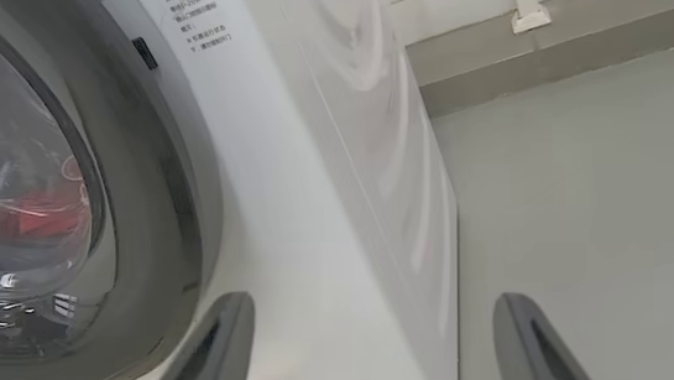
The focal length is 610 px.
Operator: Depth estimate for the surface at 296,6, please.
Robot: 43.8 centimetres.
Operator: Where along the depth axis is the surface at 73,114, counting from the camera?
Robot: 37.9 centimetres.
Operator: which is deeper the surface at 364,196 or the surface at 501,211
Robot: The surface at 501,211.
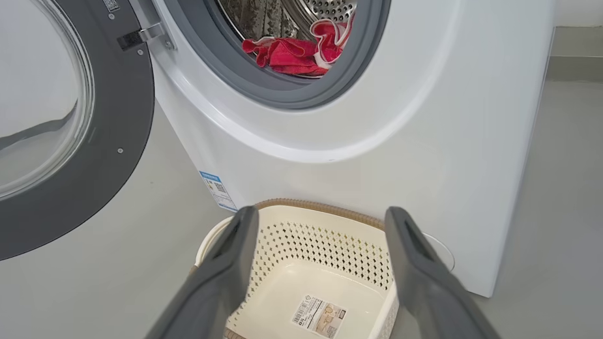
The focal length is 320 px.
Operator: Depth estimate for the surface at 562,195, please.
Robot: 55.3 centimetres.
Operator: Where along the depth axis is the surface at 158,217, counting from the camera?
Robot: 83.3 centimetres.
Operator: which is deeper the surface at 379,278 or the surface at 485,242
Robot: The surface at 379,278.
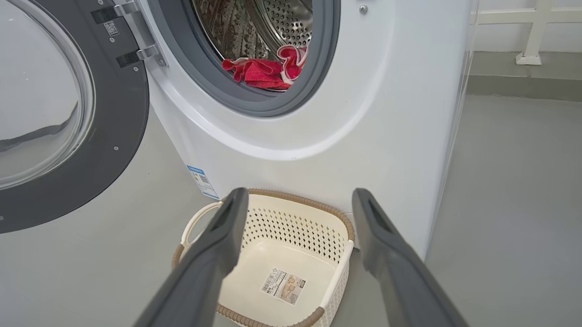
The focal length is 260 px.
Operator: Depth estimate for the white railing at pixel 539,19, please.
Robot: 71.4 centimetres.
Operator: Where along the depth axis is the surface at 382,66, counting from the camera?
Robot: 27.9 centimetres.
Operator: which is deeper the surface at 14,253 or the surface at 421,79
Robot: The surface at 14,253.
